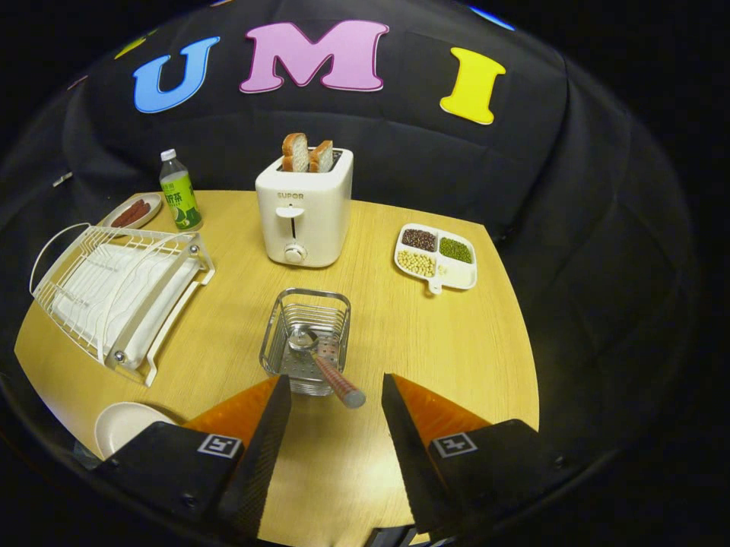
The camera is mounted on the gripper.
What's nearer the camera in this picture, the wooden table at [456, 357] or the spot at [176, 137]? wooden table at [456, 357]
Depth to the white toaster at [304, 209], please. Answer in centimeters. 29.1
Need depth of the spot at [458, 441] from the camera. Answer in centimeters. 6.4
distance from the white toaster at [304, 209] to the spot at [176, 137] (centimeters)? 57.1
